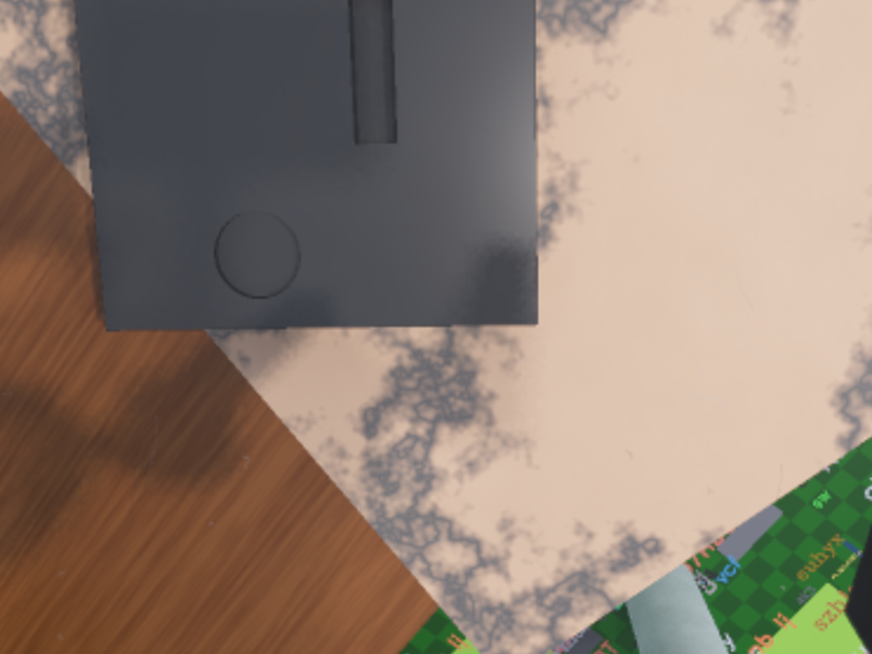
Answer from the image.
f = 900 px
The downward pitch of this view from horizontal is 78°.
